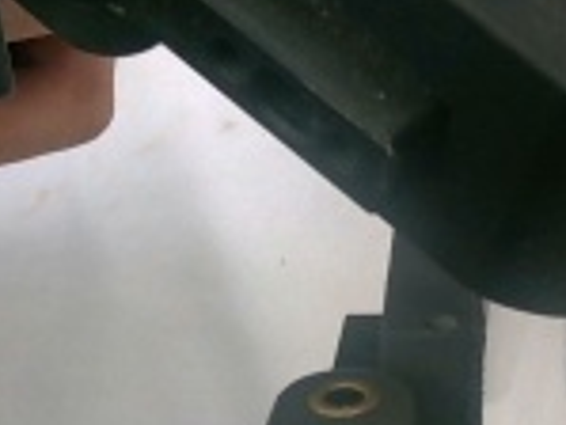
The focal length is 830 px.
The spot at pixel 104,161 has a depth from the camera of 0.32 m.
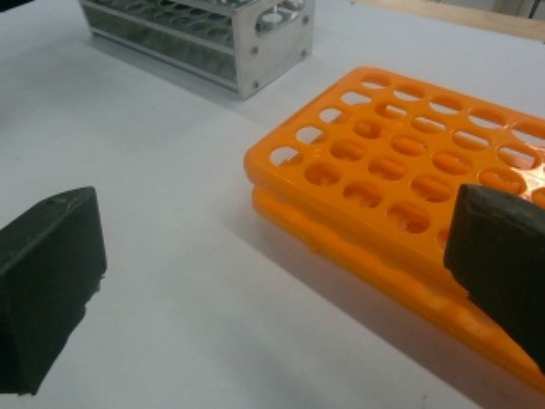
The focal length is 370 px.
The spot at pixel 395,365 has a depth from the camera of 0.17 m.
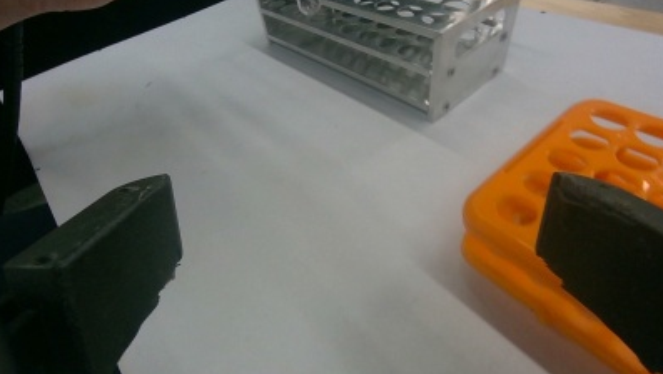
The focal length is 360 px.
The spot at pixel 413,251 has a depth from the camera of 0.21 m.
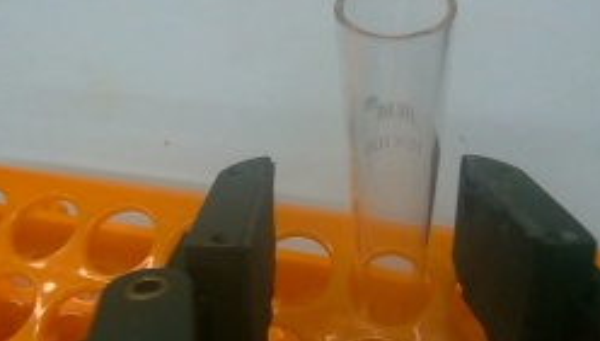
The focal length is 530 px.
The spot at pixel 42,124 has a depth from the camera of 0.23 m.
